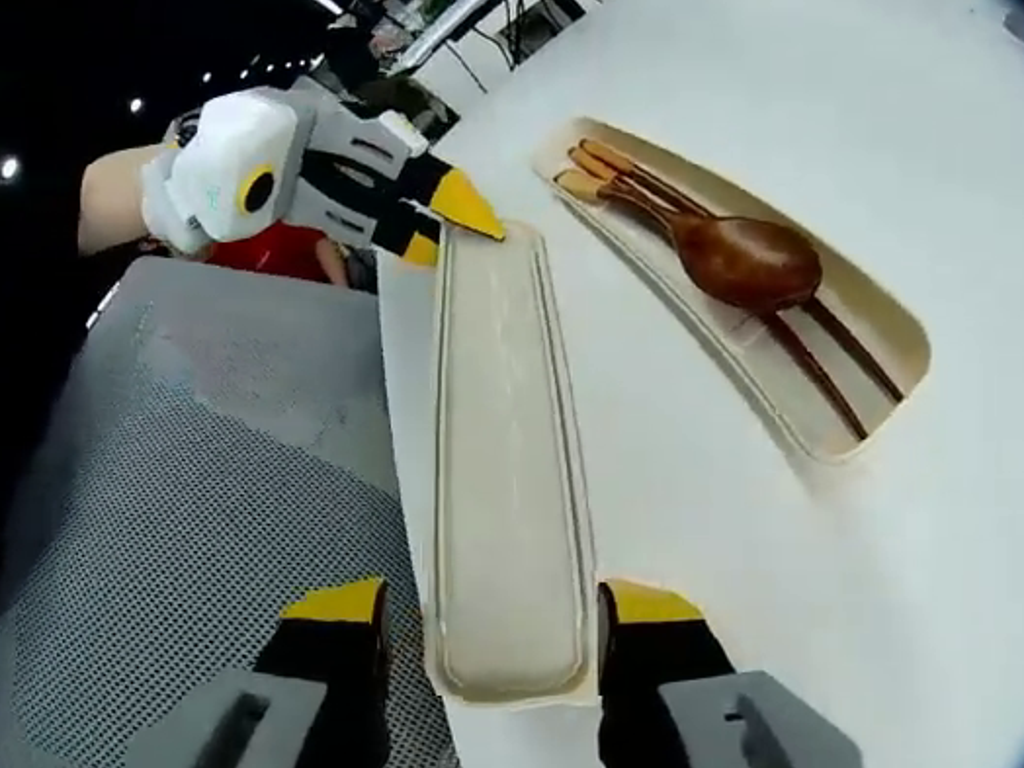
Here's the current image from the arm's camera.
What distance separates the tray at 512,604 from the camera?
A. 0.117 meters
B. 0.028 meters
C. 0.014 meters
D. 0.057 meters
A
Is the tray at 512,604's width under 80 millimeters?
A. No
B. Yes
B
